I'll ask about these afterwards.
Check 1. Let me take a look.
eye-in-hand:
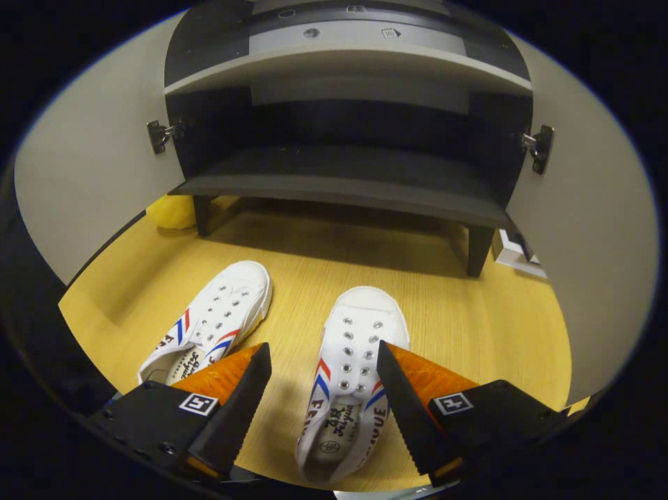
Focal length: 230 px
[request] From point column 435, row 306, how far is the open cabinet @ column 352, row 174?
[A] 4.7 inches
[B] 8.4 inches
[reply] [B] 8.4 inches
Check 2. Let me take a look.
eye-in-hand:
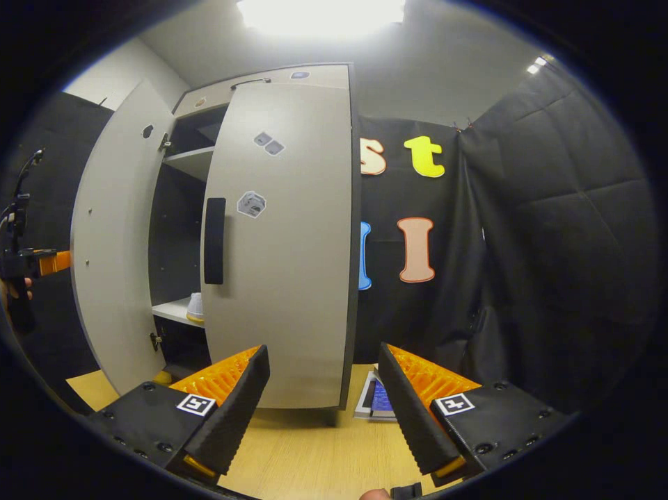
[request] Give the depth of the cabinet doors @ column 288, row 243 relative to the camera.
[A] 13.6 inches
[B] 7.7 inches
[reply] [A] 13.6 inches
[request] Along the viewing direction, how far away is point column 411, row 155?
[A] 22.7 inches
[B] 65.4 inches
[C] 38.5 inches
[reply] [C] 38.5 inches
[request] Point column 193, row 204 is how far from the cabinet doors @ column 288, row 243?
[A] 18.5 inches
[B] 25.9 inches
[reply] [A] 18.5 inches
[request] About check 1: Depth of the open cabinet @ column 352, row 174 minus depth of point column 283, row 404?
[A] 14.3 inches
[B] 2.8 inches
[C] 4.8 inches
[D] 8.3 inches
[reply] [C] 4.8 inches
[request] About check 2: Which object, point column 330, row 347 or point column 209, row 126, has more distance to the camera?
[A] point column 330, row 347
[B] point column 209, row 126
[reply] [B] point column 209, row 126
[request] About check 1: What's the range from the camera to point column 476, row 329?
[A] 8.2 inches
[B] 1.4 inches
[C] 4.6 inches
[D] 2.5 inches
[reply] [A] 8.2 inches
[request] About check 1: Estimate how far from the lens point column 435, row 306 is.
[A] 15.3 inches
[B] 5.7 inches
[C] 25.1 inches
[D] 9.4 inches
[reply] [D] 9.4 inches
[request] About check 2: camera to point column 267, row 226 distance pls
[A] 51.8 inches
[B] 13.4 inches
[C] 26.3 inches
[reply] [B] 13.4 inches
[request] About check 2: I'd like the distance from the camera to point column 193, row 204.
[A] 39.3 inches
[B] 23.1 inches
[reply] [B] 23.1 inches
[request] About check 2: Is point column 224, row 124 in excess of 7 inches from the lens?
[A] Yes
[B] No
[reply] [A] Yes
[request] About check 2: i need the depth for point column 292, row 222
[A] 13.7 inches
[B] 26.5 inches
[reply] [A] 13.7 inches
